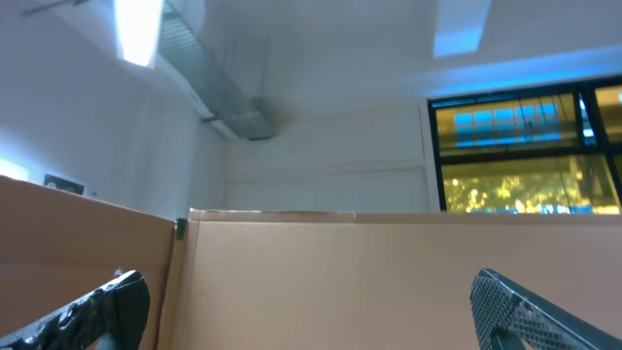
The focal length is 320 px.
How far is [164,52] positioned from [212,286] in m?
1.816

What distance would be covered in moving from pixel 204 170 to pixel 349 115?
4.415 ft

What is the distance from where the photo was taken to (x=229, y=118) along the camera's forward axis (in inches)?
107.77

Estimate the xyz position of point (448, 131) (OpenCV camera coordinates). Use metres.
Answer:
(1.110, -0.360, 2.563)

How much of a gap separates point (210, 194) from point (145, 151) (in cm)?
61.3

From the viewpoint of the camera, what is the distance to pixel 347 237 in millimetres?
872

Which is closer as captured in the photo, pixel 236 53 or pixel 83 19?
pixel 83 19

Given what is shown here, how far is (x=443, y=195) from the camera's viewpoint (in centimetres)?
244.2

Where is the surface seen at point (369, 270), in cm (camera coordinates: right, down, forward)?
(15.2, 25.0, 83.2)

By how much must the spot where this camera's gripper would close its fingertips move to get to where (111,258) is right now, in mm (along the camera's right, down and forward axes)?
(-444, 148, 597)

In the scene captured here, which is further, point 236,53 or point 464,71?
point 236,53

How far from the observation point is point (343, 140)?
277.1 centimetres

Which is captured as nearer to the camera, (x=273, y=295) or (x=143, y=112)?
(x=273, y=295)

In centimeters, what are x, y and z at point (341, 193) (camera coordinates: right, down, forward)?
(24.5, 15.0, 264.2)

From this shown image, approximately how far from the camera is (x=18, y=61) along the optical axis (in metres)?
1.750

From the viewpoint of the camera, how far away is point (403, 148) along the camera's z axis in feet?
8.549

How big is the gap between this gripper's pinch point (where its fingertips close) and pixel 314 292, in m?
0.794

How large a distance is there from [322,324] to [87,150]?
2.073 metres

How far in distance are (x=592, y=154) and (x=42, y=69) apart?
3727 mm

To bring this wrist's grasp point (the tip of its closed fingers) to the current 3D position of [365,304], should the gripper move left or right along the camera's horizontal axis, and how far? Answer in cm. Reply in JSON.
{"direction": "right", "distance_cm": 13.8}

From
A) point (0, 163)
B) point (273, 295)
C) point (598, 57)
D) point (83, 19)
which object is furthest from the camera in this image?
point (598, 57)

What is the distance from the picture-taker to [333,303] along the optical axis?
0.821 m

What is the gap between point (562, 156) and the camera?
2.357 metres

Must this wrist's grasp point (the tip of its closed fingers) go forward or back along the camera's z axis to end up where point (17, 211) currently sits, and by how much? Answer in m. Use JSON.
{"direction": "forward", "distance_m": 0.438}

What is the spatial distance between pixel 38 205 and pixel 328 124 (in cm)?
244.0

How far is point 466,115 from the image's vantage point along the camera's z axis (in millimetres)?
2560

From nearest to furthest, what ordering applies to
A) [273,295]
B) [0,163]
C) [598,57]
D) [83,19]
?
[273,295] < [0,163] < [83,19] < [598,57]
